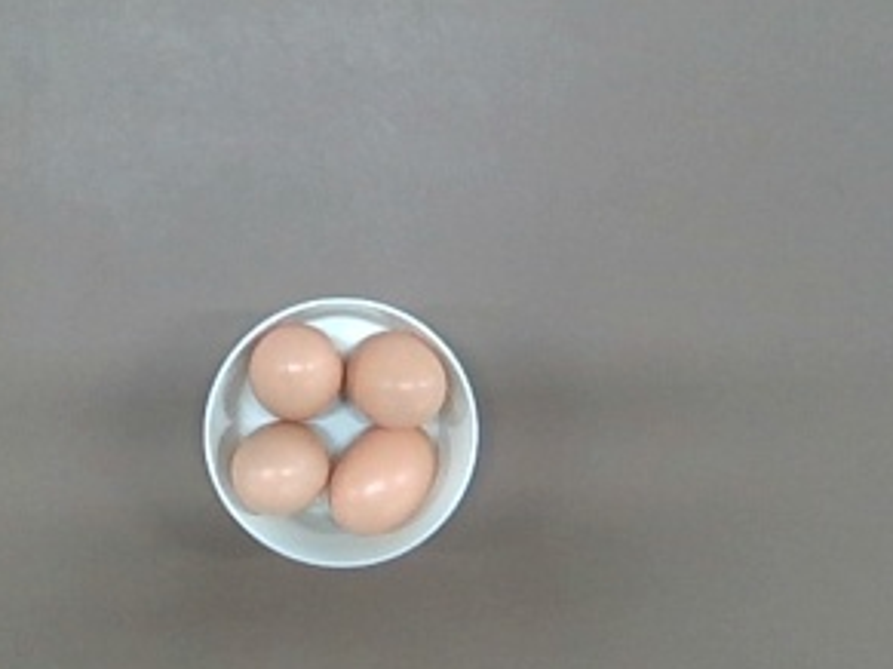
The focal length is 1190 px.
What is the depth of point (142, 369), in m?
0.563
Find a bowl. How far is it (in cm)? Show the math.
Pixel: (308, 535)
Edge pixels: (204, 432), (477, 432)
Span in the image = 477 - 204 = 273 px
Real span: about 12.1 cm
Depth = focal length * real span / span in the image = 1190 * 12.1 / 273 = 52.7 cm
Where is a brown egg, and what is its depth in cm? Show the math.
Pixel: (382, 480)
Edge pixels: (385, 428), (385, 532)
Span in the image = 532 - 428 = 104 px
Real span: about 4.6 cm
Depth = focal length * real span / span in the image = 1190 * 4.6 / 104 = 52.6 cm
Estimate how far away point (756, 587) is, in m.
0.576
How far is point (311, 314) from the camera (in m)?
0.533
